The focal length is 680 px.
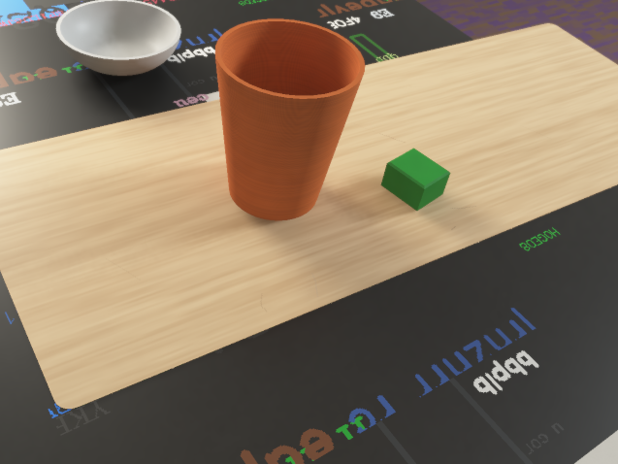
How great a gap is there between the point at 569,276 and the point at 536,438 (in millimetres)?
133

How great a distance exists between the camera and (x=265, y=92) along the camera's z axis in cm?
37.0

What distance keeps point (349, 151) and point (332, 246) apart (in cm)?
10.4

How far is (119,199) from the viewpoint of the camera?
0.446m

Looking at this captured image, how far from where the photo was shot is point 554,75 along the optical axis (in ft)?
2.112

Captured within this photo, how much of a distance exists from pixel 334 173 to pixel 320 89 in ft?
0.229

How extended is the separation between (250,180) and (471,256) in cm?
15.5

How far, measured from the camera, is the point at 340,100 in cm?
38.5

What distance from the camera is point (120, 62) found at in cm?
51.5

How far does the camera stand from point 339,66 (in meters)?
0.431

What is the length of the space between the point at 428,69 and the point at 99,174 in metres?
0.317

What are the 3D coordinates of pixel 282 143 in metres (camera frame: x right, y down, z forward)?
(-0.015, -0.052, 0.396)

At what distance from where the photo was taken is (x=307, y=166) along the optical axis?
0.416 metres

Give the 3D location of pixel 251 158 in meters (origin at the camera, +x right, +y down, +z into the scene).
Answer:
(-0.035, -0.045, 0.412)

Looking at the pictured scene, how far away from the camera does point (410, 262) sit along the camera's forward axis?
44.1 cm

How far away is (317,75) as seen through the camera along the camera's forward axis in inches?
17.56

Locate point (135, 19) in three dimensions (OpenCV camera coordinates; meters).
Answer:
(-0.150, -0.183, 0.585)
